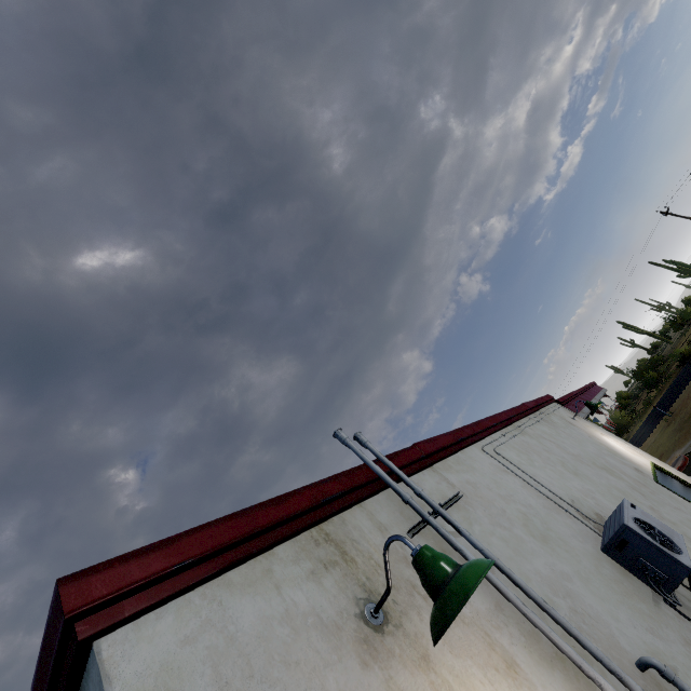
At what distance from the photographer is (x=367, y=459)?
3.04 m

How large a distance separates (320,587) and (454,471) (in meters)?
2.25

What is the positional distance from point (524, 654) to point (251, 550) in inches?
68.6

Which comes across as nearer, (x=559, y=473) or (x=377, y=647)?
(x=377, y=647)

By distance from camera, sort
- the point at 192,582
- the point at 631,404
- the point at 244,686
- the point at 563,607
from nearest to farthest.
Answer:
the point at 244,686, the point at 192,582, the point at 563,607, the point at 631,404

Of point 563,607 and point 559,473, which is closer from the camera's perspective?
point 563,607

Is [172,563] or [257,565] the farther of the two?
[257,565]

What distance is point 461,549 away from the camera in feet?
8.17

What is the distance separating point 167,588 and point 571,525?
398cm

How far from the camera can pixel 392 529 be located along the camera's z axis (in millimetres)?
2559

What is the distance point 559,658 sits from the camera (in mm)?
2135

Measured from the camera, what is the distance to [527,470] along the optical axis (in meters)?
4.58

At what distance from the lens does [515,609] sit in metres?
2.34

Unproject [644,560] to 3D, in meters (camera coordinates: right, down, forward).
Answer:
(2.75, 1.98, 3.18)

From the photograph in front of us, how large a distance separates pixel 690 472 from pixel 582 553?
1706 cm

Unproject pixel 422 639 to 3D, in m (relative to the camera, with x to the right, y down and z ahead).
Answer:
(0.42, 1.61, 1.89)

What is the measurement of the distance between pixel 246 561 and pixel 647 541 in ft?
11.9

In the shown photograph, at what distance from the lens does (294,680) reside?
1488 mm

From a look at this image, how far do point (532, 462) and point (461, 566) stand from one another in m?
3.95

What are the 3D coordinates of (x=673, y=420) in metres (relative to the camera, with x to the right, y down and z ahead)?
(20.50, 4.69, 21.61)

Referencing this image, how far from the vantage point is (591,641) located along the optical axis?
2354mm

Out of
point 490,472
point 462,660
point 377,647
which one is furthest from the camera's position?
point 490,472

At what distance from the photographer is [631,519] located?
3410 mm
